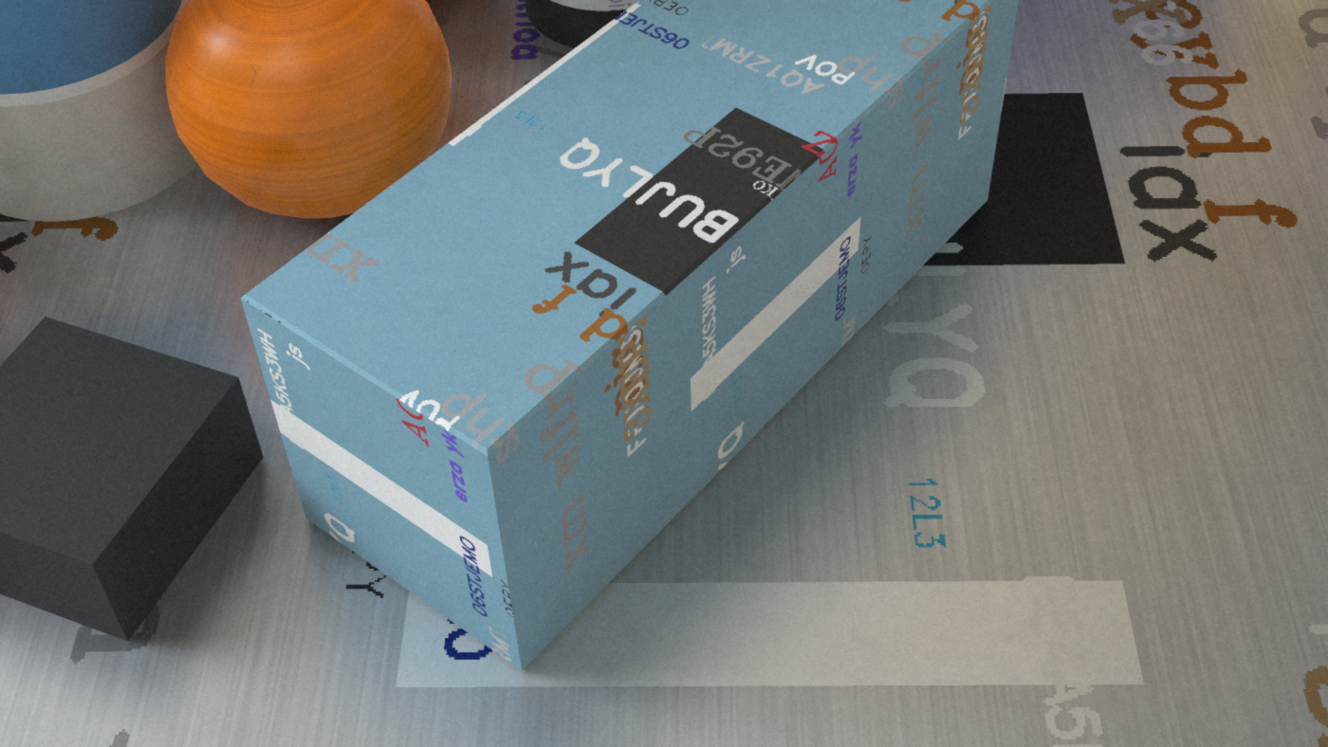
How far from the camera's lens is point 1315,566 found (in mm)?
376

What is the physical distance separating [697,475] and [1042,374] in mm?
93

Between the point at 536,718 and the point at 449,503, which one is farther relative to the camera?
the point at 536,718

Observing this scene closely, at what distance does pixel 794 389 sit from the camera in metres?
0.41

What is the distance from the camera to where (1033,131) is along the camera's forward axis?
1.573 ft

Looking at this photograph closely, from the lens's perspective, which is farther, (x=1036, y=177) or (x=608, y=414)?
(x=1036, y=177)

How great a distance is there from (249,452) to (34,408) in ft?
0.16

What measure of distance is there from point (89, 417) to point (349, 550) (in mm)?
65

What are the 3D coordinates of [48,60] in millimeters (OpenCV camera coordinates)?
(-155, -79, 426)

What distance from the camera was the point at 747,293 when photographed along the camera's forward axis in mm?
365

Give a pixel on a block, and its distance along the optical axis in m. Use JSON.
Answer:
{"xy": [111, 471], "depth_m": 0.366}

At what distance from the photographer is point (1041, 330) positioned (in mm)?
427

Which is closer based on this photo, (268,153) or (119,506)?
(119,506)

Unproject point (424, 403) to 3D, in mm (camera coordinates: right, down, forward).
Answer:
(-45, 6, 317)

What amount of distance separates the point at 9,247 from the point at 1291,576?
33.6 cm

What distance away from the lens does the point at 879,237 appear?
410 millimetres

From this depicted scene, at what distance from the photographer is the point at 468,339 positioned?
0.33 meters

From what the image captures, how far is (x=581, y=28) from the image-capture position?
0.50 meters
